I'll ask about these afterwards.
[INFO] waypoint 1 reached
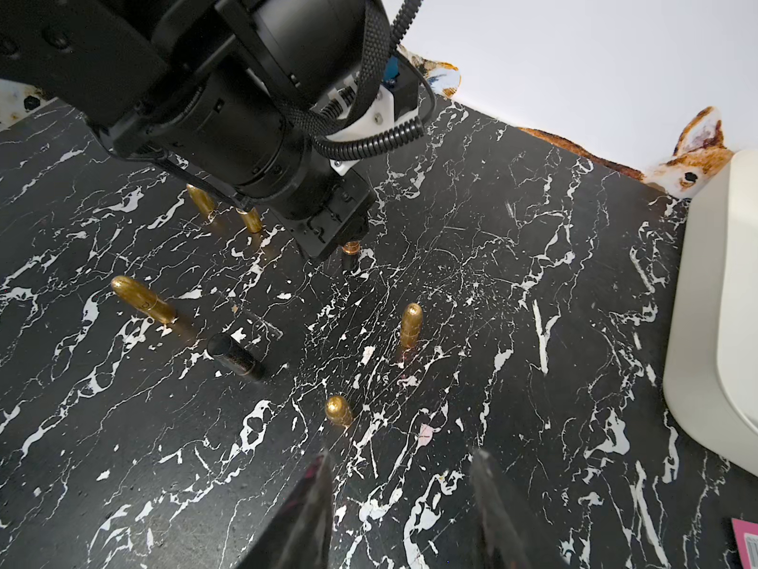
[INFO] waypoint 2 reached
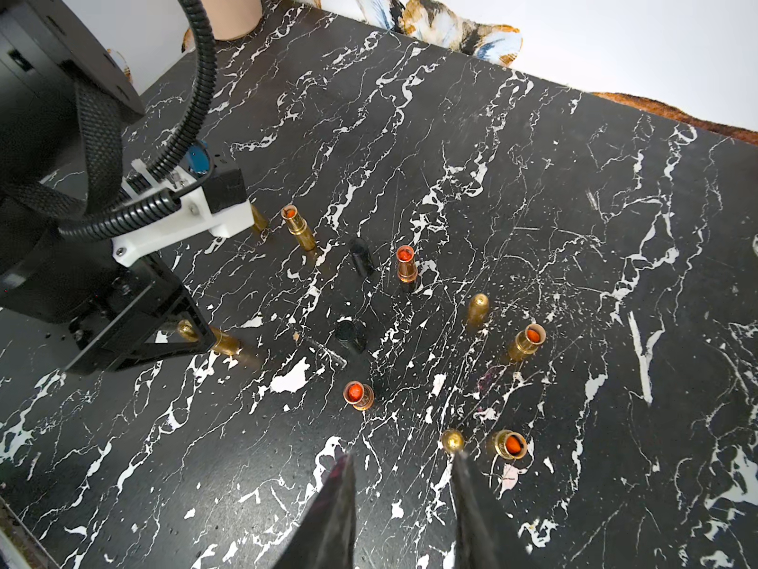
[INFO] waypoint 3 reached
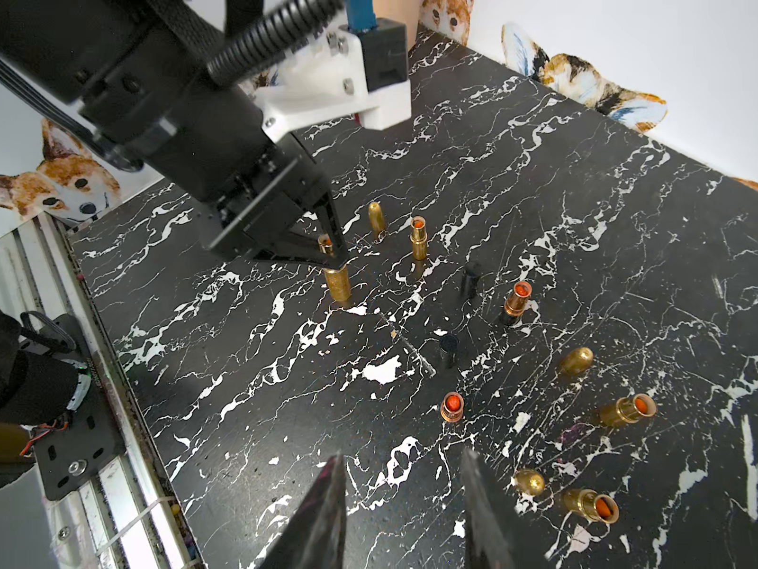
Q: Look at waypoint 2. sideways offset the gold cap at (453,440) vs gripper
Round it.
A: right: 4 cm
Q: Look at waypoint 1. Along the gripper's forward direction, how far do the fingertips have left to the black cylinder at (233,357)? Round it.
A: 14 cm
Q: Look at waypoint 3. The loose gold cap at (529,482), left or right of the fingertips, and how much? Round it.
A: right: 10 cm
